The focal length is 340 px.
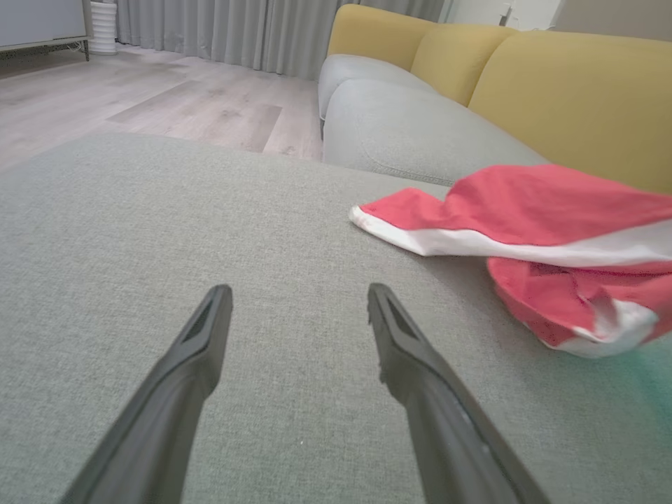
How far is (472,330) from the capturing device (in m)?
0.255

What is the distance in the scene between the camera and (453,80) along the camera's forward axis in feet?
5.914

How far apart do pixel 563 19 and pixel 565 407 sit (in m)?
2.015

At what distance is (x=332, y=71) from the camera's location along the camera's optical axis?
2.015 meters

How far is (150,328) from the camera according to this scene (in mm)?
194

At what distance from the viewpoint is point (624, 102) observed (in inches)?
33.09

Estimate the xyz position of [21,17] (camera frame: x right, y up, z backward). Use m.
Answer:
(-1.708, 1.296, -1.641)

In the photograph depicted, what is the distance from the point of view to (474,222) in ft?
0.964

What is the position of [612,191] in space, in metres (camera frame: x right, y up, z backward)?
(0.194, 0.042, -0.257)

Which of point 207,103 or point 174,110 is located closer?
point 174,110

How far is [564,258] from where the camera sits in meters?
0.249

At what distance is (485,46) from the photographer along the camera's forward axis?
1.606m

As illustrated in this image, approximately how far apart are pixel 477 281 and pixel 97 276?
11.61 inches

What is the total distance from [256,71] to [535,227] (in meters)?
3.640

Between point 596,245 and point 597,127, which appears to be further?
point 597,127

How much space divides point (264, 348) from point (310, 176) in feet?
0.872

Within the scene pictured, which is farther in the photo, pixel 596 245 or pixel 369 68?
pixel 369 68

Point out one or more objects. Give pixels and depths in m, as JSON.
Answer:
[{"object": "garment", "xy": [550, 232], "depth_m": 0.267}]
